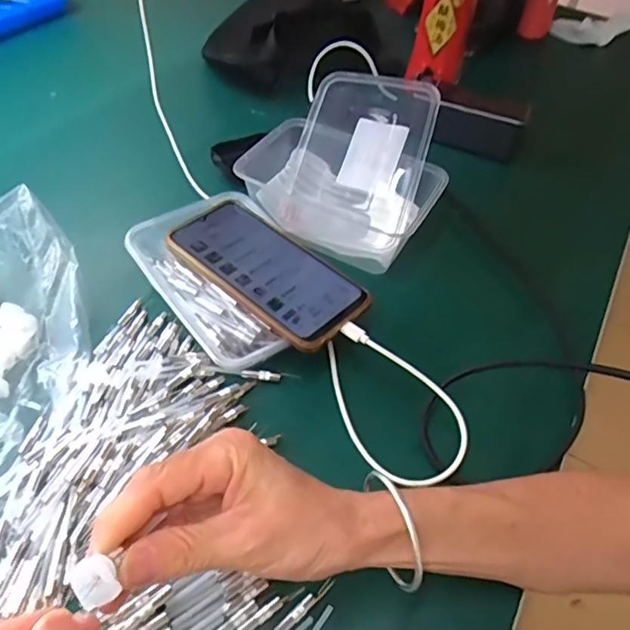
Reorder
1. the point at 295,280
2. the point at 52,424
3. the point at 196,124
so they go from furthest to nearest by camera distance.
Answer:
1. the point at 196,124
2. the point at 295,280
3. the point at 52,424

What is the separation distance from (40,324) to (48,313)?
1.2 centimetres

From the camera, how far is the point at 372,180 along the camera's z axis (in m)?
0.546

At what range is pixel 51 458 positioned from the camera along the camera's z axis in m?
0.356

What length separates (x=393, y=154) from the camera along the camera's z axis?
21.42 inches

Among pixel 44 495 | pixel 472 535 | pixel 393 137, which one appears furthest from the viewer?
pixel 393 137

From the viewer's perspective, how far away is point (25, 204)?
17.35 inches

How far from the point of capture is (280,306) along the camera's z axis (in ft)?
1.386

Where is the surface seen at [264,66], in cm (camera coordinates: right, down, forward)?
(-6.1, -29.9, 68.4)

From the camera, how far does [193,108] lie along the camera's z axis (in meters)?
0.768

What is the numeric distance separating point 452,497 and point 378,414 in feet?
0.362

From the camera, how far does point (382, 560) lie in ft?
0.930

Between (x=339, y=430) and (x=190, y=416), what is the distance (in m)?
0.105

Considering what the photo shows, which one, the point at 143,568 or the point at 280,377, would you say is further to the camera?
the point at 280,377

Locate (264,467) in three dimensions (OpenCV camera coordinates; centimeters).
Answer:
(-2.4, 7.2, 26.7)

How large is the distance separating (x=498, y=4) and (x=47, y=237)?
78.6 centimetres

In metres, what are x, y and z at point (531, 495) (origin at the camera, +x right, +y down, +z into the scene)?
(0.120, 0.100, 0.315)

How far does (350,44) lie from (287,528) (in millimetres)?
625

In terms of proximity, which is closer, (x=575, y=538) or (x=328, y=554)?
(x=328, y=554)

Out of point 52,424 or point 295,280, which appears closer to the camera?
point 52,424

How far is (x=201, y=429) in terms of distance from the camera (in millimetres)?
375

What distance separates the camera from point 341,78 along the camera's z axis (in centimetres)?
57.9

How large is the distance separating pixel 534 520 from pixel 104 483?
250mm
